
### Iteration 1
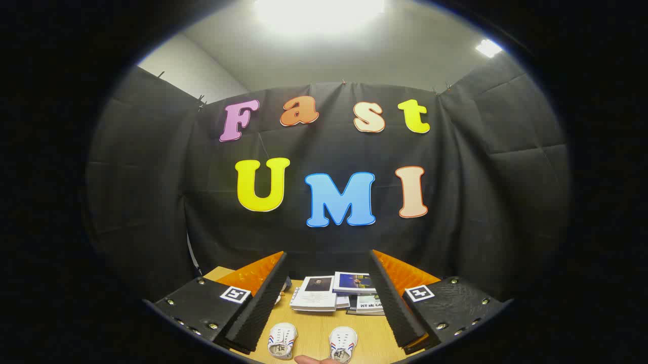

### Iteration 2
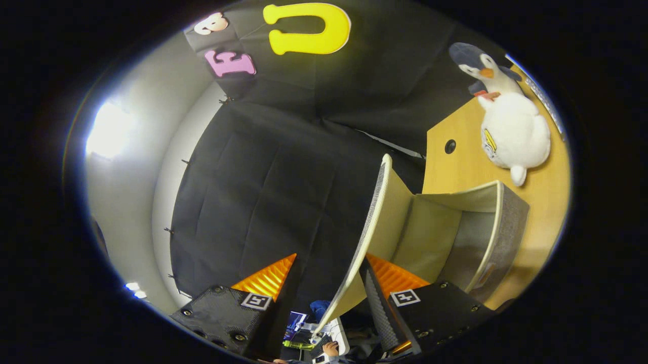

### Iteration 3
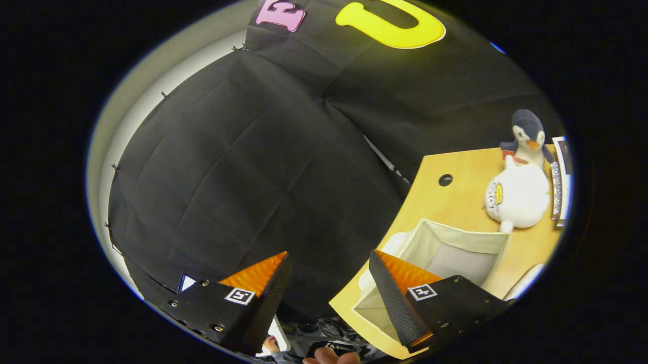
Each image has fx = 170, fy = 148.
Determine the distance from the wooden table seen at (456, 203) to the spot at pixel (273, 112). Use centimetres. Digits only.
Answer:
92.1
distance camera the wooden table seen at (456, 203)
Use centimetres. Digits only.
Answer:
43.6
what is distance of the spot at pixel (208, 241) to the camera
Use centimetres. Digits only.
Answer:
63.2
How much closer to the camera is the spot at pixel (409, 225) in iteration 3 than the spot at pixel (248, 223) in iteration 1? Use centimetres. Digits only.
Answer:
31.3
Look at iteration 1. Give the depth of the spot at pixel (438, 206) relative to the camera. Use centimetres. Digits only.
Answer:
80.0
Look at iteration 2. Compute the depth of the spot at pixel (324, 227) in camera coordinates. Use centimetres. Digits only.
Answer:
86.2
